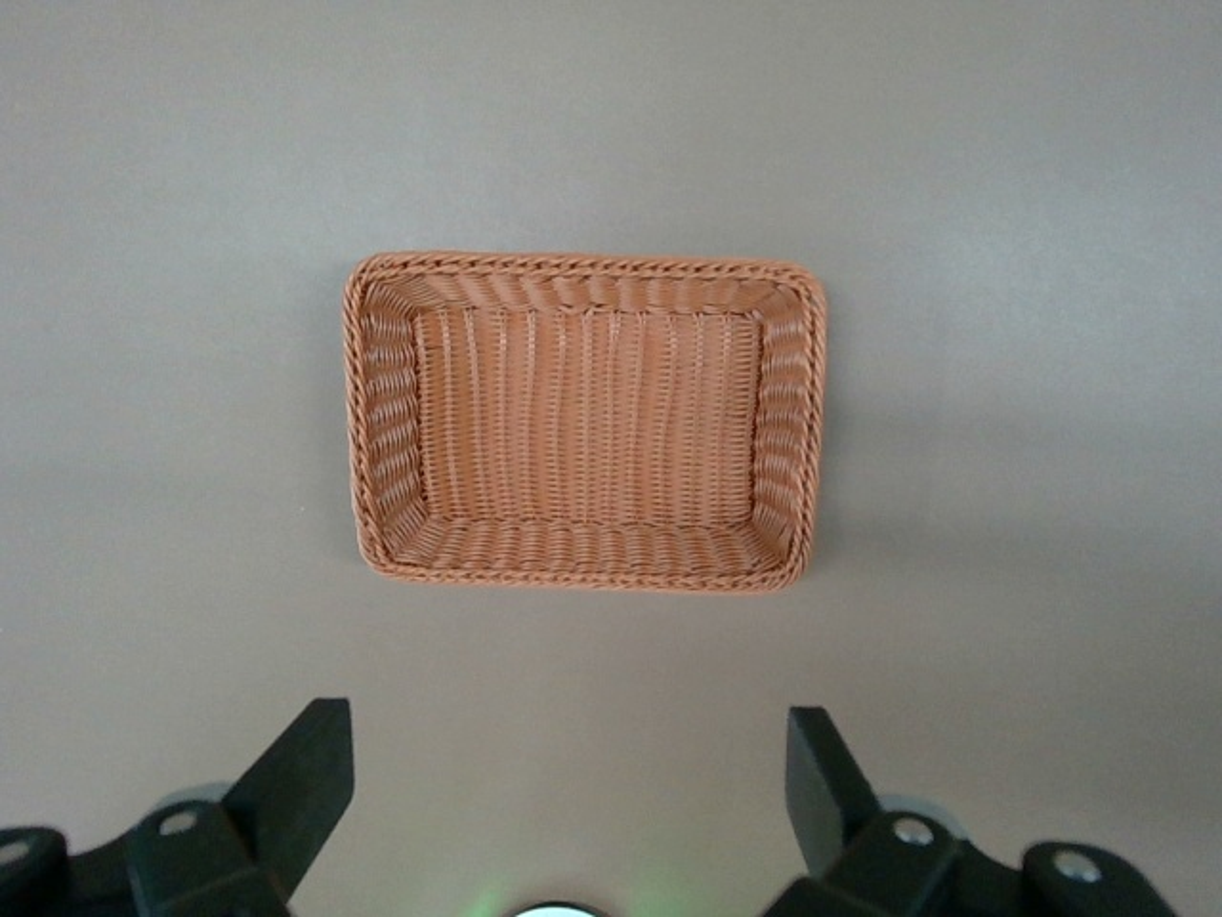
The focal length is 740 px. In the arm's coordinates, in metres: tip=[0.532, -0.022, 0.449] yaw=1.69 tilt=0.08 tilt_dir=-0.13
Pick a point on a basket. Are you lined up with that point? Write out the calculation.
Basket: pixel (569, 419)
Where the gripper would land: (615, 453)
Error right in the picture ~ -0.036 m
Error up in the picture ~ 0.028 m
Picture right, in the arm's axes = (cos(yaw), sin(yaw)) = (cos(1.69), sin(1.69)) = (-0.119, 0.993)
Picture up, in the arm's axes = (-sin(yaw), cos(yaw)) = (-0.993, -0.119)
Move = error right * picture right + error up * picture up = -0.036 * (-0.119, 0.993) + 0.028 * (-0.993, -0.119) = (-0.024, -0.039) m
Target = tip + move = (0.532, -0.022) + (-0.024, -0.039) = (0.508, -0.061) m
Distance to move = sqrt((-0.024)**2 + (-0.039)**2) = 0.046 m
Lined up (within 0.02 m)? 0.046 >= 0.02, so no
